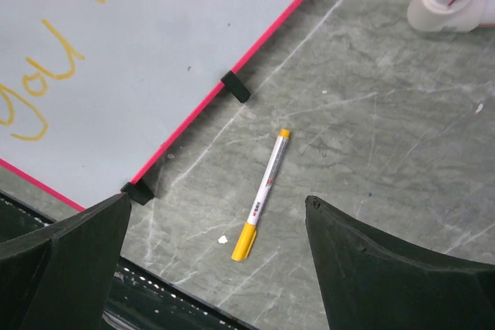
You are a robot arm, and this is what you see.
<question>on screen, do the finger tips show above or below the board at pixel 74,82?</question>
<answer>Below.</answer>
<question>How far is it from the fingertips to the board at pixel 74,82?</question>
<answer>About 194 millimeters.</answer>
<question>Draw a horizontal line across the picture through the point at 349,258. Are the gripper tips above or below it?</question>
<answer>Above.</answer>
